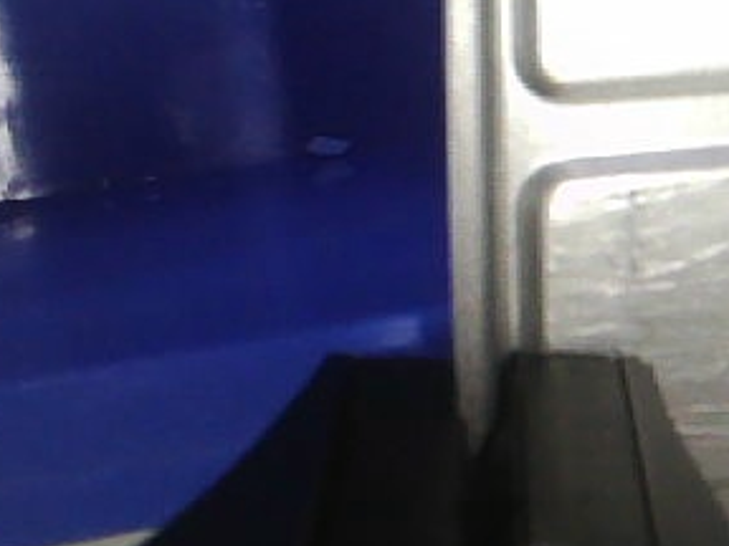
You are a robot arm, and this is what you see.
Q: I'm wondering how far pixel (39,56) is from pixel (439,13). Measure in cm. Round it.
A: Close to 10 cm.
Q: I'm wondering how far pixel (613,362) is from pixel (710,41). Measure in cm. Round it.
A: Close to 3 cm.
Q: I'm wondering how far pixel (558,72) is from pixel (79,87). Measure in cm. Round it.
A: Close to 22 cm.
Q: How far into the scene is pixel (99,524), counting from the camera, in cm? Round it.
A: Close to 17 cm.
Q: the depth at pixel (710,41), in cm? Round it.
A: Looks like 11 cm.
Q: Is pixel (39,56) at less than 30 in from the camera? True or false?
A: true
